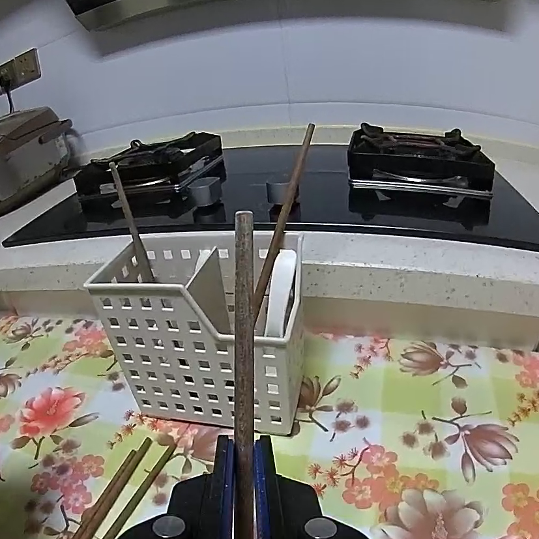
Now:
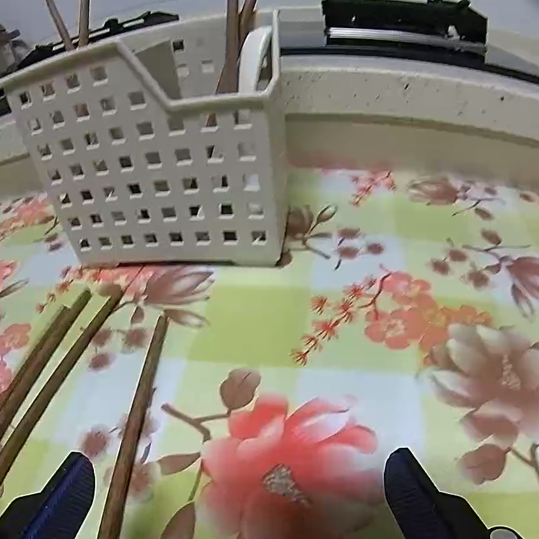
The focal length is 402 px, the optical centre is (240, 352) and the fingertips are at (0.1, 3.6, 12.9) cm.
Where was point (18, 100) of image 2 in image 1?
[100, 301]
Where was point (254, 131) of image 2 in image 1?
[277, 359]
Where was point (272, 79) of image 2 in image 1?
[292, 315]
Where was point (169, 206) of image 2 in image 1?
[213, 393]
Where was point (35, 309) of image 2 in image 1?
[106, 444]
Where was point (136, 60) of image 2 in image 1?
[195, 304]
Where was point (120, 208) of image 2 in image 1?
[176, 387]
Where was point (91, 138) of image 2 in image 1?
[158, 342]
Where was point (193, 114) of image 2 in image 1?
[234, 344]
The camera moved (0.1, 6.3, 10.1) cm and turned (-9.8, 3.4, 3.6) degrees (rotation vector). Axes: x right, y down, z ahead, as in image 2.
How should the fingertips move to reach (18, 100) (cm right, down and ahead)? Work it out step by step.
In image 1: (100, 301)
Lens distortion: too large to triangulate
Depth by eye ≈ 16.6 cm
Right of the camera ≈ -12.4 cm
Down from the camera ≈ -14.0 cm
Offset = (right, down, depth) - fingertips = (-12.4, -14.0, 16.6) - (0.1, 3.6, 12.9) = (-12.5, -17.6, 3.7) cm
Between the fingers? no
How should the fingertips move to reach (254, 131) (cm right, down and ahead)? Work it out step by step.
In image 1: (277, 359)
Lens distortion: too large to triangulate
Depth by eye ≈ 17.2 cm
Right of the camera ≈ 0.7 cm
Down from the camera ≈ -10.6 cm
Offset = (right, down, depth) - fingertips = (0.7, -10.6, 17.2) - (0.1, 3.6, 12.9) = (0.6, -14.2, 4.3) cm
Between the fingers? no
